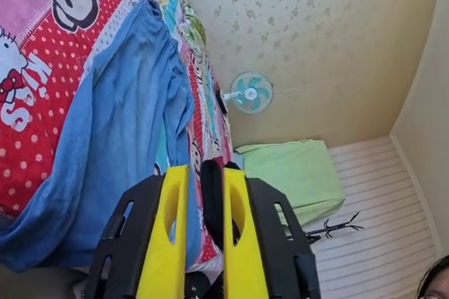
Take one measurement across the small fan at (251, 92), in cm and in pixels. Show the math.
Physical size ≈ 35.2 cm
Endpoints: (231, 88), (272, 97)
Size in the image = √((272 - 231)² + (97 - 88)²) = 42 px
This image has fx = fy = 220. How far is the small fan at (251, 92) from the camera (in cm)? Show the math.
Depth = focal length × physical size / size in the image = 220 × 35.2 / 42 = 184.4 cm
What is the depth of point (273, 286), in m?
0.066
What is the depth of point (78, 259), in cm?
31.8
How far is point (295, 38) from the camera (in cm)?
156.1
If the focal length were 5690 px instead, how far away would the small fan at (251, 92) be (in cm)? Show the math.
Depth = focal length × physical size / size in the image = 5690 × 35.2 / 42 = 4768.8 cm
